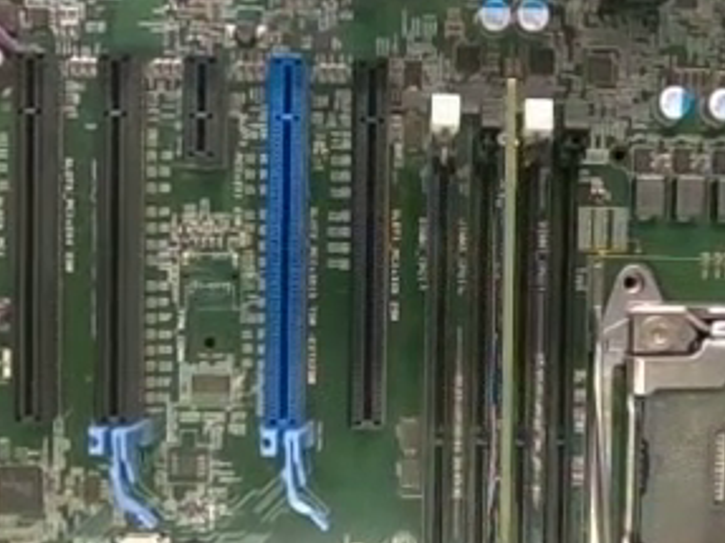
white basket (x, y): No white basket in view.
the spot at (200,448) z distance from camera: 26 cm.
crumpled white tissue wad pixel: Not visible.
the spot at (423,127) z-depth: 25 cm.
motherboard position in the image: (198,526)
